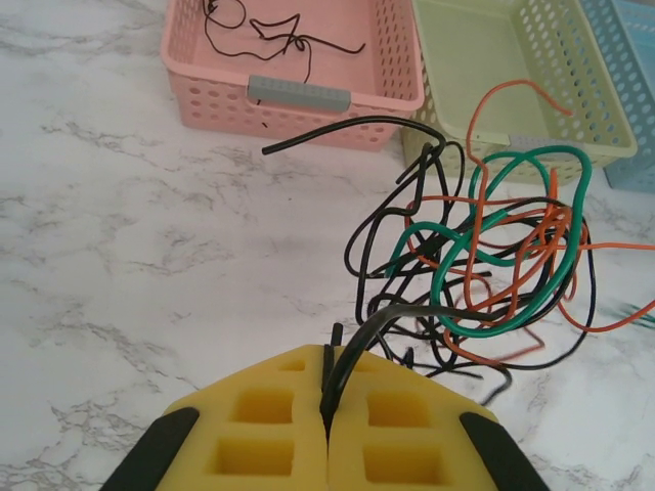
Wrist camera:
Find the distance between point (325,308) and the camera. Use a full sentence.
Point (325,308) lies at roughly 33.1cm from the camera.
Give me the range from the camera to point (187,193). Use a full sentence.
Point (187,193) is at a depth of 34.2cm.
Check whether the distance from the camera to point (67,106) exceeds 15cm. Yes or no?
yes
what depth is point (581,349) at
Use a full sentence.
Point (581,349) lies at roughly 37.1cm from the camera.
Which of these two is further from the camera: point (411,162), point (473,15)? Use a full sentence.
Ranking point (411,162) and point (473,15) by depth, the farther comes out as point (473,15).
Please report the distance between the lens and point (249,385). Use a full sentence.
The scene depth at point (249,385) is 7.3cm.
Checking: how far is point (249,385) from point (187,193)? Use a full sentence.
distance from point (249,385) to point (187,193) is roughly 29.7cm
